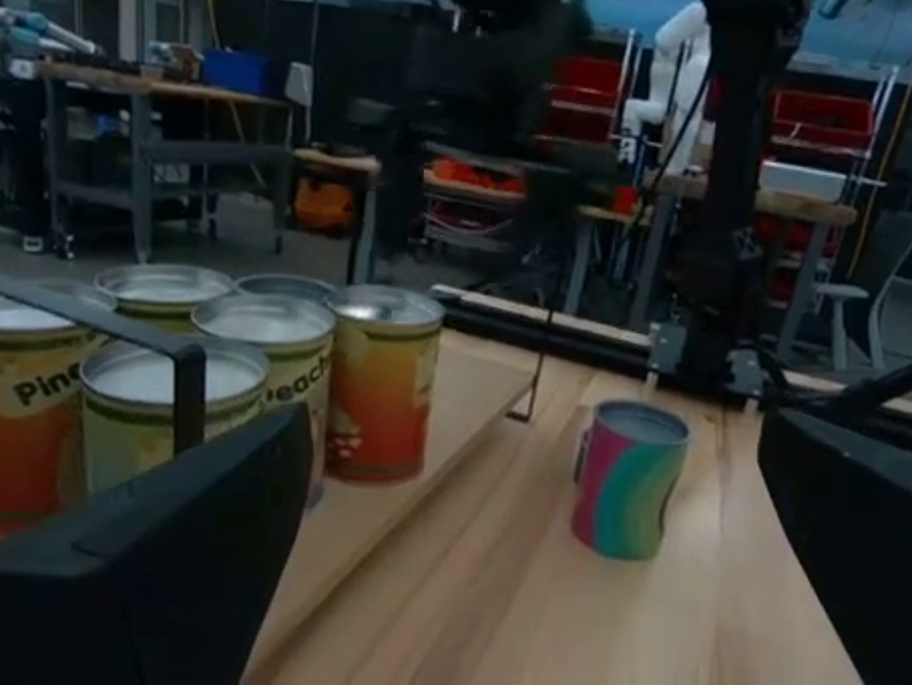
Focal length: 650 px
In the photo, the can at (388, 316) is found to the left of the gripper.
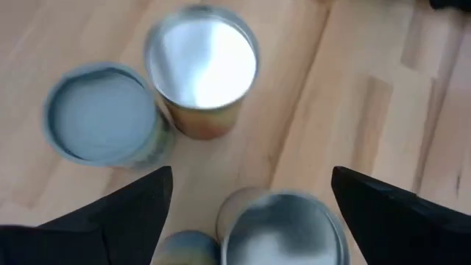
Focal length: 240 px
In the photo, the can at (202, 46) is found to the left of the gripper.
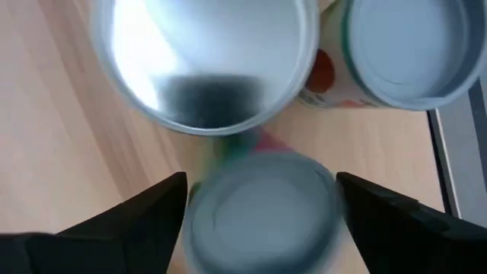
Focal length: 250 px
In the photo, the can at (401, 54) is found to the right of the gripper.
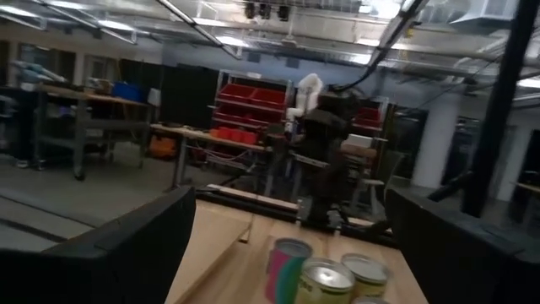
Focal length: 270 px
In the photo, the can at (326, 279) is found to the right of the gripper.
